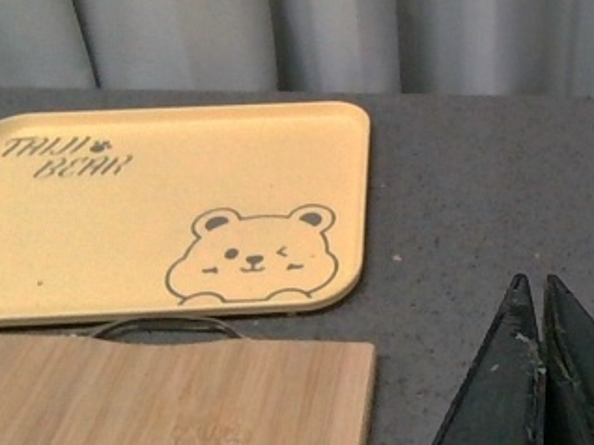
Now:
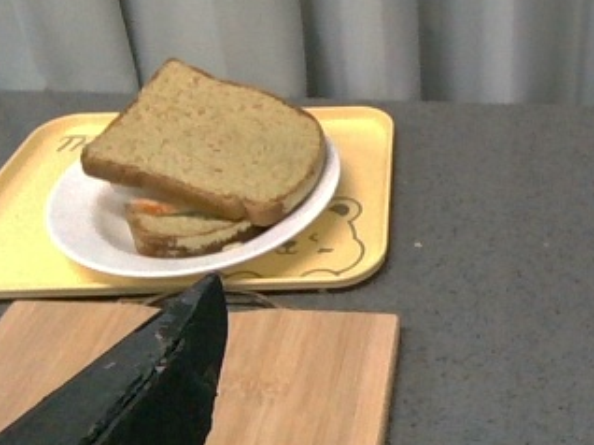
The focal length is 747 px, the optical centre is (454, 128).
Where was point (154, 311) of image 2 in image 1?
[102, 344]
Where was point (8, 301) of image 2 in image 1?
out of view
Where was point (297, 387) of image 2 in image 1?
[261, 433]
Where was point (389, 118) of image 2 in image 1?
[365, 114]
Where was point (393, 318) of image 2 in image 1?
[368, 347]
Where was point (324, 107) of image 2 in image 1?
[293, 103]
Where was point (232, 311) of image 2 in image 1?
[190, 342]
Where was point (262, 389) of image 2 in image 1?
[220, 436]
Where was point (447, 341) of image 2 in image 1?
[429, 371]
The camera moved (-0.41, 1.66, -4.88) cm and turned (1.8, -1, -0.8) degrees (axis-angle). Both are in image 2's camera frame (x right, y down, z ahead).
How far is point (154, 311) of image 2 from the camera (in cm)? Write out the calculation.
In image 1: (102, 344)
Lens distortion: small
With the camera's turn undone = (102, 344) rotated by (-1.8, 1, 0.8) degrees = (111, 363)
Disparity in y = 363 − 311 = 52 px
Pixels from centre = 363 − 128 = 235 px
Depth = (focal length × move down − pixels from centre × move ahead) ÷ disparity = (747 × 1.66 − 235 × (-4.88)) ÷ 52 = (1240.02 − (-1146.8)) ÷ 52 = 2386.82 ÷ 52 = 45.9 cm
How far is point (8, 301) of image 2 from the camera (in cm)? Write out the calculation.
In image 1: out of view, so can't triangulate
Depth ≈ 48.8 cm
